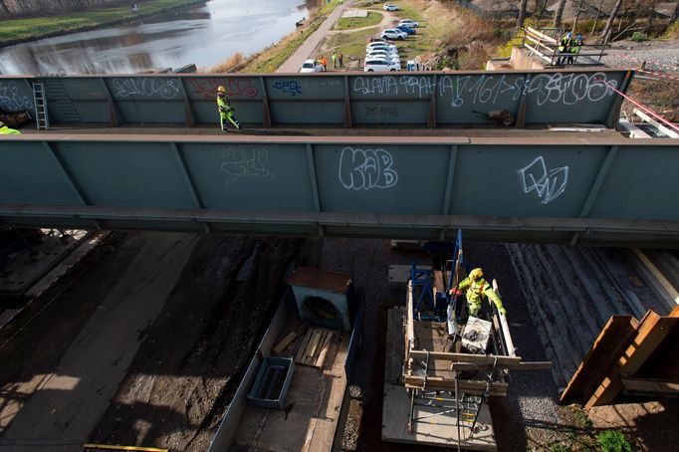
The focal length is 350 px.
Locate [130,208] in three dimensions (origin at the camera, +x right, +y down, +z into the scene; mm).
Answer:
(-3798, -317, 6441)

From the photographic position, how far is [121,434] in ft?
22.3

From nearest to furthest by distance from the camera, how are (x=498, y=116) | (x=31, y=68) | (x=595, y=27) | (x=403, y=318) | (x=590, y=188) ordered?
1. (x=590, y=188)
2. (x=403, y=318)
3. (x=498, y=116)
4. (x=595, y=27)
5. (x=31, y=68)

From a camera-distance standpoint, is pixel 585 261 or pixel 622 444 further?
pixel 585 261

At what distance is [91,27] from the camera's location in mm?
60938

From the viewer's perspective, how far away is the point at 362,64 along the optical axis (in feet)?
92.7

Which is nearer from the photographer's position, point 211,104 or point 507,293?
point 507,293

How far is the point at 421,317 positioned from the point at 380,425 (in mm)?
2109

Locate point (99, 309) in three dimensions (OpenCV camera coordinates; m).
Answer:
(-6.39, 2.21, 9.41)

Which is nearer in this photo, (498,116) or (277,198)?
(277,198)

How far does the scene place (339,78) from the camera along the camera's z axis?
30.2 feet

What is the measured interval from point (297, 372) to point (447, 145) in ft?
16.2

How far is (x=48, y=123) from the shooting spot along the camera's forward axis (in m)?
10.7

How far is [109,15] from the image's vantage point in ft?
221

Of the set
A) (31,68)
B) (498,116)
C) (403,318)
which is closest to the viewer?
(403,318)

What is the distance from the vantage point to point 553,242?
5863 millimetres

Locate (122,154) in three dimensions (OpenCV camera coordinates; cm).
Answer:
(-357, -117, 583)

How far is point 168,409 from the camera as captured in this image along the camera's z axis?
7.12m

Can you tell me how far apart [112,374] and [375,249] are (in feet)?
23.4

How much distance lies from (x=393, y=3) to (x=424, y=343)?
68.4 metres

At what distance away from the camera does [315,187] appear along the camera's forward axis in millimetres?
5719

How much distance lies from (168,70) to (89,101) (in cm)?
987

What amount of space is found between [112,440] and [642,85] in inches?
741
